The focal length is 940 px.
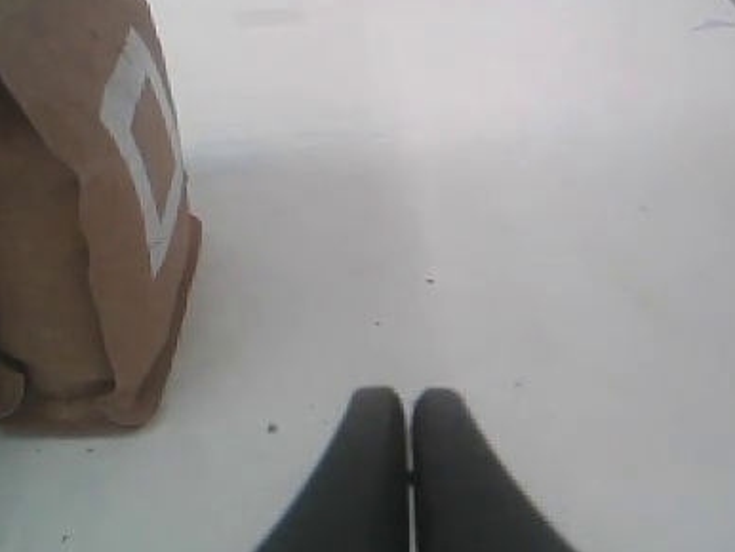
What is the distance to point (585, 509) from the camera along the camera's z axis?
31.2cm

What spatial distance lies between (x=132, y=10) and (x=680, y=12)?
1.343ft

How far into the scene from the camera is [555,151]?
484mm

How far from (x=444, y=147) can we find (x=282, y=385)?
0.602ft

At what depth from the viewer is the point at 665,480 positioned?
0.320 m

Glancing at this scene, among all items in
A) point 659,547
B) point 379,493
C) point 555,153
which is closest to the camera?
point 379,493

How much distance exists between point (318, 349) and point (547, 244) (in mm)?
119

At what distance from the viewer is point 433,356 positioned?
1.211 feet

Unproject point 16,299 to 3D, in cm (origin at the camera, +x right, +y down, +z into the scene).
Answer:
(-11.6, 0.8, 31.8)

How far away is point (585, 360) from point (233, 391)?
136 mm

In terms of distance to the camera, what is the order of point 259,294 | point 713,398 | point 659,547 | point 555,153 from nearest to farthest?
point 659,547, point 713,398, point 259,294, point 555,153

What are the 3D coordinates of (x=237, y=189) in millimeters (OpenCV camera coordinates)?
(-65, -43, 465)

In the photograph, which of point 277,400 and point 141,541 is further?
point 277,400

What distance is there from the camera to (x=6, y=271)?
1.015 feet

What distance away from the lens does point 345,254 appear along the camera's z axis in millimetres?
422

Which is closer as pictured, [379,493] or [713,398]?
[379,493]

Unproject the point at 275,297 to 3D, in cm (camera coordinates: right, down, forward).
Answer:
(-3.9, 0.9, 40.1)

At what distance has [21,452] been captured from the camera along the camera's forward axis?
34.0 cm

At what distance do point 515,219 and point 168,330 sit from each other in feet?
0.555

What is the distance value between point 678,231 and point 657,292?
0.048 meters

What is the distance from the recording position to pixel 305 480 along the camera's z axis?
32.2 centimetres

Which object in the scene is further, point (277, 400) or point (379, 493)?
point (277, 400)

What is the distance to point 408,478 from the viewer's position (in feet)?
0.326
